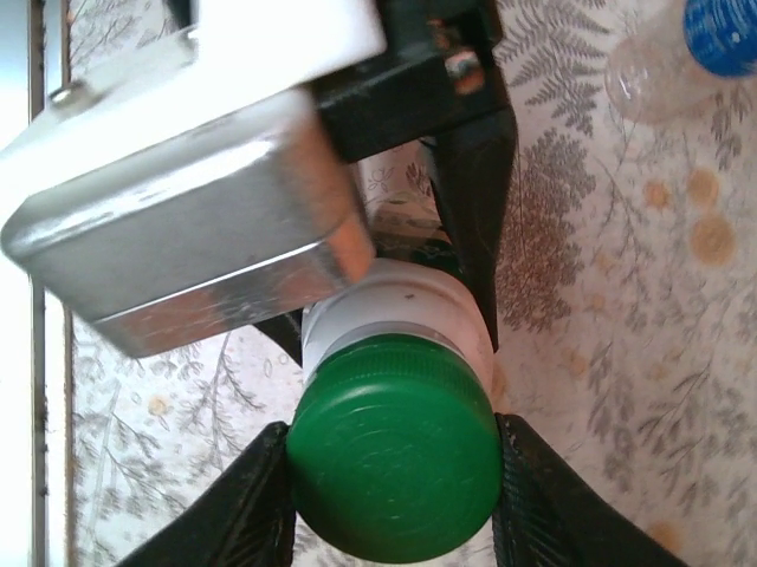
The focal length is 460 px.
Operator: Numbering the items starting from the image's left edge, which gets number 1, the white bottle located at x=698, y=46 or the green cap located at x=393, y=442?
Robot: The green cap.
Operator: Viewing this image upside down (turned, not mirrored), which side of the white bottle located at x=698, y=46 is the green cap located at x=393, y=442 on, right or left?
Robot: Right.
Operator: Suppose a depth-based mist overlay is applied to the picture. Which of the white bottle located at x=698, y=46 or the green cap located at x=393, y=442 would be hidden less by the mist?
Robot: The green cap.
